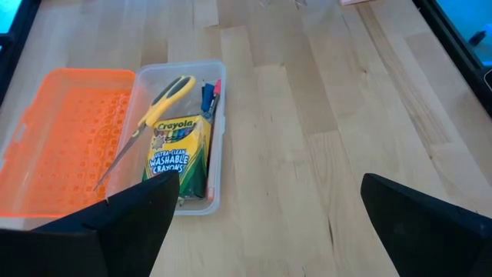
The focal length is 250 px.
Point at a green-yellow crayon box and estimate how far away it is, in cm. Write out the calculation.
Location: (177, 154)
Edges: (148, 151), (208, 157)
Size in pixels = sqrt((208 - 148)^2 + (157 - 151)^2) = 60 px
Actual size ≈ 7.5 cm
Depth = focal length * actual size / size in pixels = 250 * 7.5 / 60 = 31.2 cm
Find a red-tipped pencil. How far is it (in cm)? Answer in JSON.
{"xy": [217, 87], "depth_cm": 35.4}
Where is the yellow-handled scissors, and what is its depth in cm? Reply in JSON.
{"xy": [157, 104], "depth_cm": 34.4}
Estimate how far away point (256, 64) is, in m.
0.392
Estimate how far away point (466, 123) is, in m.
0.309
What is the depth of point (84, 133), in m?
0.361
